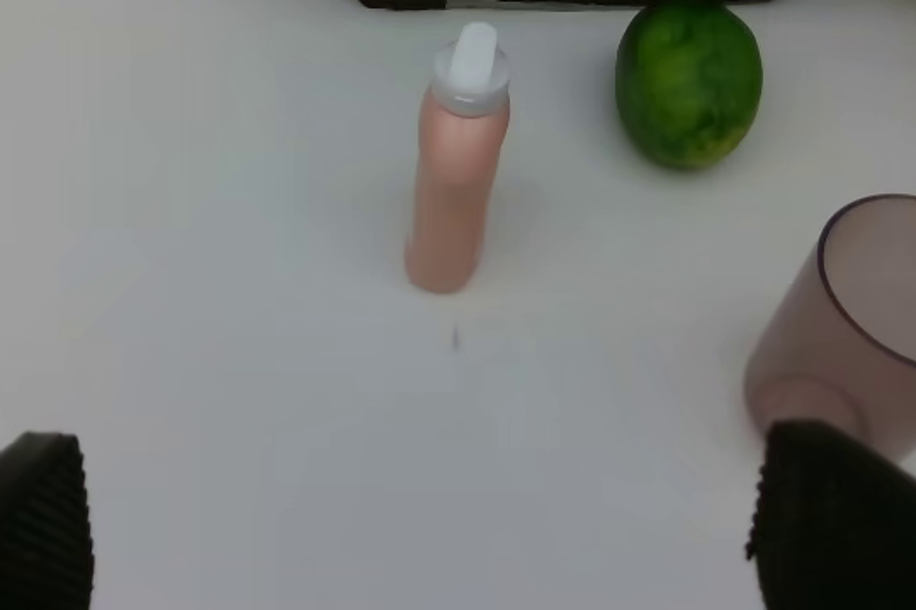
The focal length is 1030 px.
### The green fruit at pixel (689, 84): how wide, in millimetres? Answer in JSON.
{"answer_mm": 62}

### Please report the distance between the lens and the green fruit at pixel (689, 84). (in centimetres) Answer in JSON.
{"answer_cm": 44.2}

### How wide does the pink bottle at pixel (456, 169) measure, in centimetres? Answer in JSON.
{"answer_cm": 2.9}

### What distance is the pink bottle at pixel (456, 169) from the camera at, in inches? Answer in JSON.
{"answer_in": 14.4}

